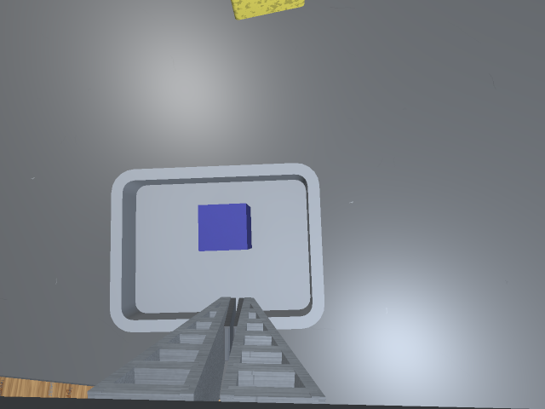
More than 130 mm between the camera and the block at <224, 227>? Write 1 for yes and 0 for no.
1
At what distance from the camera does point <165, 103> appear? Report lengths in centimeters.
27.3 cm
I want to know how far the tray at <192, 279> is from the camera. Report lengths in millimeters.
256 mm
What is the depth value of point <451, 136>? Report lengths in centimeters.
26.1 cm
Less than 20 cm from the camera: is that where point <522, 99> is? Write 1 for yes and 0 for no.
0
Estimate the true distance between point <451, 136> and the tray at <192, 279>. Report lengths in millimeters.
219 mm
